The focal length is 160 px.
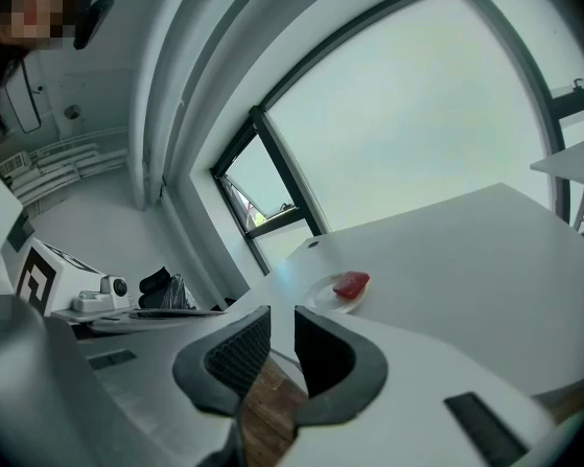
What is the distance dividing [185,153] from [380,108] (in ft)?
5.619

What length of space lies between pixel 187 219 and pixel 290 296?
2.129 meters

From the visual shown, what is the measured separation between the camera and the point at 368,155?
32.37 inches

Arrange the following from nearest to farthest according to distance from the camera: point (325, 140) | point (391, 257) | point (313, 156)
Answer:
point (391, 257), point (325, 140), point (313, 156)

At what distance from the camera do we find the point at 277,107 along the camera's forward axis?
0.965 m

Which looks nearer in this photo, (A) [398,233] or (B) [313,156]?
(A) [398,233]

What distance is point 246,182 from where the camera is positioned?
1.649 m

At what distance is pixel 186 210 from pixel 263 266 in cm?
134.6

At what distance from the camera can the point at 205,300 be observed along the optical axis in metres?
2.099

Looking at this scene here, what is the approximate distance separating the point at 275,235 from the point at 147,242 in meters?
1.850

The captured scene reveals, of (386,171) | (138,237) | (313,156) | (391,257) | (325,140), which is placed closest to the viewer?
(391,257)

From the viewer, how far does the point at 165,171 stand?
5.032ft

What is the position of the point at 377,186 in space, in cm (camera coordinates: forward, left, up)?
(87.6, -52.3, 28.0)

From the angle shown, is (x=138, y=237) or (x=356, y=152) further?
(x=138, y=237)

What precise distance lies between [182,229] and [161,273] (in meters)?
0.716

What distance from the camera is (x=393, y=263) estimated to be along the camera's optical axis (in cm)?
34.1

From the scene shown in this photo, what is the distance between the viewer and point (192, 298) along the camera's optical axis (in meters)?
1.250

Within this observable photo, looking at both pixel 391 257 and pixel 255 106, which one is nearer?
pixel 391 257

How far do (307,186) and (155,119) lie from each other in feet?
4.143

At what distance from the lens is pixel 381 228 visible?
0.540m

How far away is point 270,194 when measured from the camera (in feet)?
5.306

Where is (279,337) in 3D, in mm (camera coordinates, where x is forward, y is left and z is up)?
(297, 24, -219)

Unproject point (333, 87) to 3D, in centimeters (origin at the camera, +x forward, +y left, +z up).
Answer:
(72.3, -26.6, 87.3)
